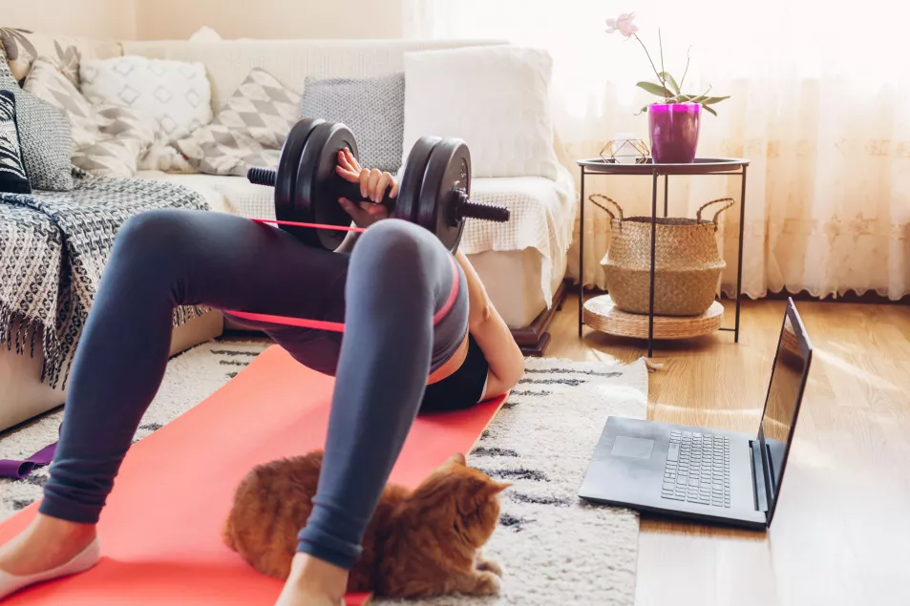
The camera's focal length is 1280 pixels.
More than 400 cm between the camera and the dumbbell? Answer: no
Not the pixel distance, the real one: how far is the black weight plate at (324,182) from the laptop at (707,453)? A rough figure will do. Answer: 91 cm
what's the real distance the wicker basket at (671,261) to the dumbbell at (413,198)
A rough figure will do. Answer: 135 cm
How much farther off is the white pillow at (485,107) than the black weight plate at (324,182)? A rough figure will do. Answer: 136 cm
How far does the camera sit from the wicker basket? A rough figure will do. Answer: 327 cm
Check whether the distance from the camera to the laptop is below 200 cm. Answer: no
